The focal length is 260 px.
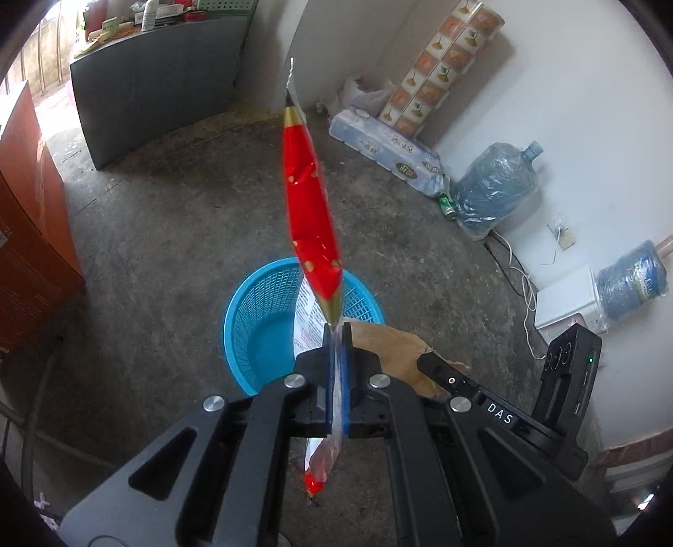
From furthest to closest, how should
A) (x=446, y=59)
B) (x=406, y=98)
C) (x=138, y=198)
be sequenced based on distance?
(x=406, y=98) > (x=446, y=59) > (x=138, y=198)

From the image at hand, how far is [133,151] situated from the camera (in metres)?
0.59

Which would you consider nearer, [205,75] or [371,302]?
[371,302]

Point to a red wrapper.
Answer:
(312, 211)

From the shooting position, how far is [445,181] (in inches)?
38.52

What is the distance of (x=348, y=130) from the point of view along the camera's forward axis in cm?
89.7

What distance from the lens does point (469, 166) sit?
3.210ft

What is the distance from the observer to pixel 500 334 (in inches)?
33.17

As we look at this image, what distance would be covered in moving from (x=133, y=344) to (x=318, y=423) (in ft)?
1.90

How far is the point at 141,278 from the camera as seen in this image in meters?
0.48

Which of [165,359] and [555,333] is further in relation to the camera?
[555,333]

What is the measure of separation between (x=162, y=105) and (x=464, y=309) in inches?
48.13

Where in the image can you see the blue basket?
(253,307)

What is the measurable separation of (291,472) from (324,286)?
56.2 centimetres

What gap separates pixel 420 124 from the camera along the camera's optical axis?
37.14 inches

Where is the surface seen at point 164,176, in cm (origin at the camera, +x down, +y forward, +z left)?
(-27.3, 60.6, 51.7)

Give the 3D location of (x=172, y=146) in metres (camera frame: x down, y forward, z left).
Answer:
(-0.404, 0.657, 0.548)

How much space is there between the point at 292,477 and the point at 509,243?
1328 millimetres

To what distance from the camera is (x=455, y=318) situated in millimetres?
781
